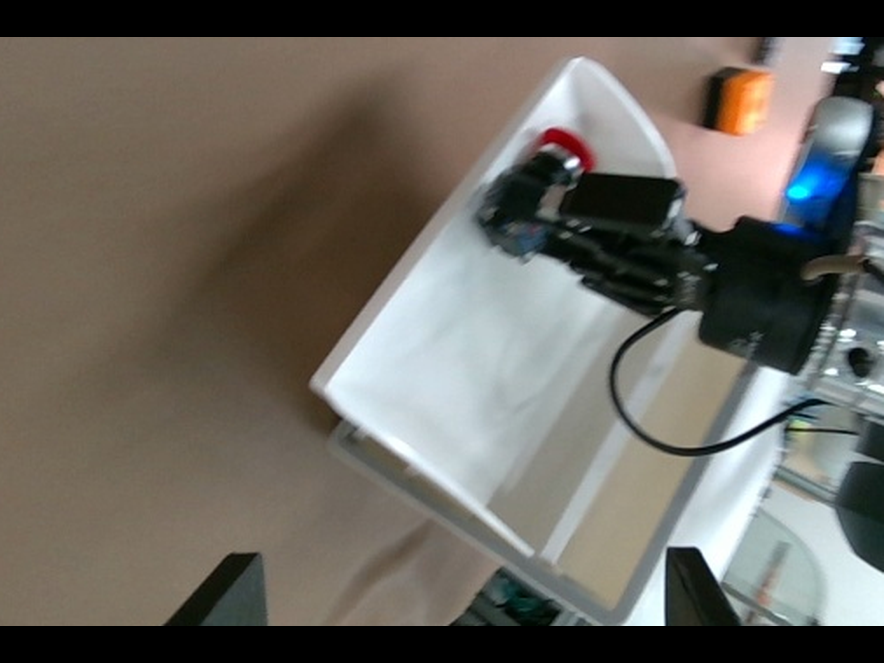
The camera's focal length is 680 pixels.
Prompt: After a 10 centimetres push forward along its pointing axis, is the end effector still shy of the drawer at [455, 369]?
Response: Yes.

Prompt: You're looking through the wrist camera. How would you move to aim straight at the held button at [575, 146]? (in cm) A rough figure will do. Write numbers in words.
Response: Five centimetres right; fourteen centimetres up.

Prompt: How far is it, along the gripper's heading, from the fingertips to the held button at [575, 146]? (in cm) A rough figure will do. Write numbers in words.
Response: Twenty-six centimetres.

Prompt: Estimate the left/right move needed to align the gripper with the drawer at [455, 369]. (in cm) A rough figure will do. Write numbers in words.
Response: Three centimetres left.

